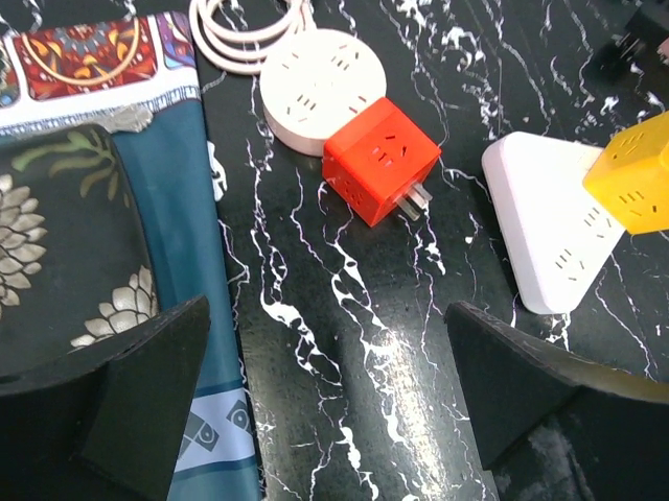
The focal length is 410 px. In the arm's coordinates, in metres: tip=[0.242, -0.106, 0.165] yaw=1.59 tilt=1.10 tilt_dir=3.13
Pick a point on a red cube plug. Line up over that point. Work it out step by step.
Red cube plug: pixel (379, 157)
Spot straight below the gripper: (321, 330)
Offset right in the image ≈ 0.036 m
Offset up in the image ≈ 0.112 m
Image right, in the arm's axes = (cos(yaw), sin(yaw)) = (cos(1.59), sin(1.59)) = (-0.019, 1.000)
Image up, in the arm's axes = (-sin(yaw), cos(yaw)) = (-1.000, -0.019)
Move = offset right * image right + offset up * image up = 0.036 * (-0.019, 1.000) + 0.112 * (-1.000, -0.019) = (-0.113, 0.034) m
New position = tip + move = (0.242, -0.106) + (-0.113, 0.034) = (0.129, -0.072) m
Length of the move = sqrt((-0.113)^2 + 0.034^2) = 0.118 m
Lined up to begin with (within 0.02 m)? 0.118 >= 0.02, so no
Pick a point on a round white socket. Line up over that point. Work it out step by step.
Round white socket: pixel (321, 75)
Spot straight below the gripper: (321, 330)
Offset right in the image ≈ -0.003 m
Offset up in the image ≈ 0.197 m
Image right, in the arm's axes = (cos(yaw), sin(yaw)) = (cos(1.59), sin(1.59)) = (-0.019, 1.000)
Image up, in the arm's axes = (-sin(yaw), cos(yaw)) = (-1.000, -0.019)
Move = offset right * image right + offset up * image up = -0.003 * (-0.019, 1.000) + 0.197 * (-1.000, -0.019) = (-0.197, -0.007) m
New position = tip + move = (0.242, -0.106) + (-0.197, -0.007) = (0.045, -0.113) m
Length of the move = sqrt((-0.197)^2 + (-0.007)^2) = 0.197 m
Lined up to begin with (within 0.02 m)? 0.197 >= 0.02, so no
